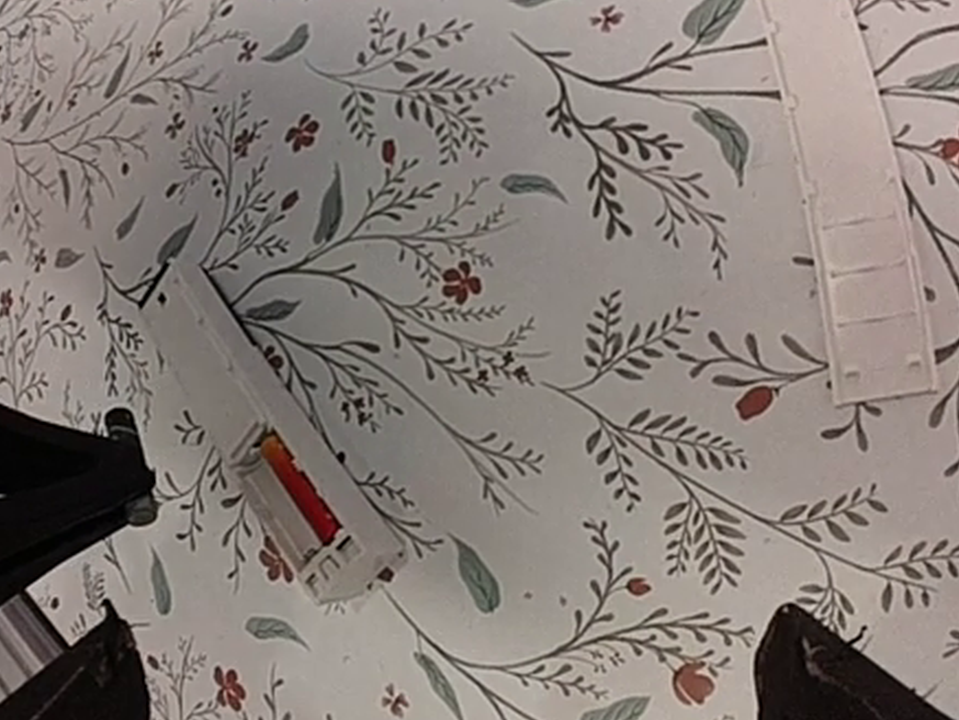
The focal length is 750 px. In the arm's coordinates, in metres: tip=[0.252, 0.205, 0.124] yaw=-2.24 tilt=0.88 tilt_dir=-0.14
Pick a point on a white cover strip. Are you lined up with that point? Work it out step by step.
White cover strip: at (848, 172)
Where the gripper would land, going straight down: (668, 569)
Error right in the image ≈ 0.063 m
Error up in the image ≈ 0.103 m
Image right, in the arm's axes = (cos(yaw), sin(yaw)) = (cos(-2.24), sin(-2.24)) = (-0.620, -0.784)
Image up, in the arm's axes = (-sin(yaw), cos(yaw)) = (0.784, -0.620)
Move = error right · image right + error up · image up = 0.063 · (-0.620, -0.784) + 0.103 · (0.784, -0.620) = (0.042, -0.113) m
New position = tip + move = (0.252, 0.205) + (0.042, -0.113) = (0.294, 0.092) m
Length of the move = √(0.042² + (-0.113)²) = 0.121 m
Lined up (within 0.02 m)? 0.121 ≥ 0.02, so no
